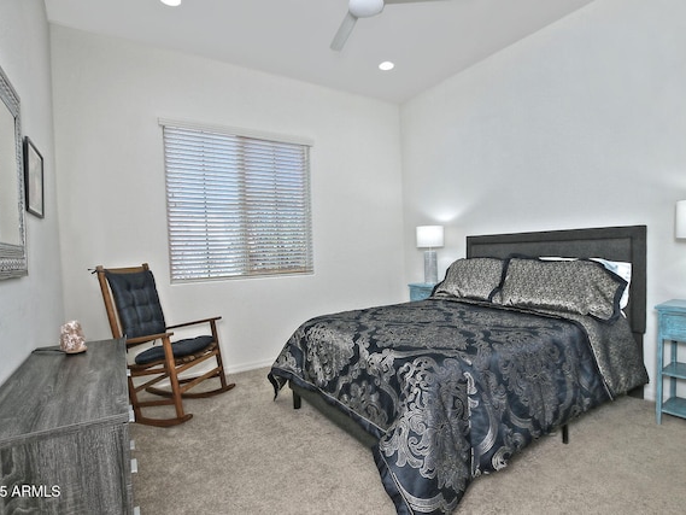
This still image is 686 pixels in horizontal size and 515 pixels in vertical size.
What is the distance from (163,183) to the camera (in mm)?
3343

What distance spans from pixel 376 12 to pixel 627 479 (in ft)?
9.07

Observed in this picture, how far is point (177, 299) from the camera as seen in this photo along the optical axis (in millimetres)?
3404

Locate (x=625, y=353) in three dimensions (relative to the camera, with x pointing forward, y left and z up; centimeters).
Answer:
(238, -182, -62)

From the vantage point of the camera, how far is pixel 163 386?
10.6ft

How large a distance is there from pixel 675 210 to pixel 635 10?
1.41 metres

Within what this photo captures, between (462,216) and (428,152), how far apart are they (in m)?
0.90

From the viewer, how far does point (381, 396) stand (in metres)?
1.83

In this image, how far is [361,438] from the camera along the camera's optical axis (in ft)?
6.50

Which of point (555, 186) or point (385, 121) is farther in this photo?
point (385, 121)

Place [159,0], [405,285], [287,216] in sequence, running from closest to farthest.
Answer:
[159,0] < [287,216] < [405,285]

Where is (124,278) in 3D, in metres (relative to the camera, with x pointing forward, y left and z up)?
(2.86, 1.60, -0.15)

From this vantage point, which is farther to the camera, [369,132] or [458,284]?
[369,132]

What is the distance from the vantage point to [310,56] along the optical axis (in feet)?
11.4

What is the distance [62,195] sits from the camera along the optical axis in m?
2.99

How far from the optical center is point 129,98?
321 cm

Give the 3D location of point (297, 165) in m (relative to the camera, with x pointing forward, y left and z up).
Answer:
(4.03, 0.48, 0.97)

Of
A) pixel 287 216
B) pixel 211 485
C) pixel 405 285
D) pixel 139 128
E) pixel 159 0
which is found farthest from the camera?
pixel 405 285

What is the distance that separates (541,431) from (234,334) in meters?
2.70

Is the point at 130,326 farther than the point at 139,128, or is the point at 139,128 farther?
the point at 139,128

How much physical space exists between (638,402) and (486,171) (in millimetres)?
2237

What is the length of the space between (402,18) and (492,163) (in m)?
1.52

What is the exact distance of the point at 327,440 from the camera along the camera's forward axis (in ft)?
7.34
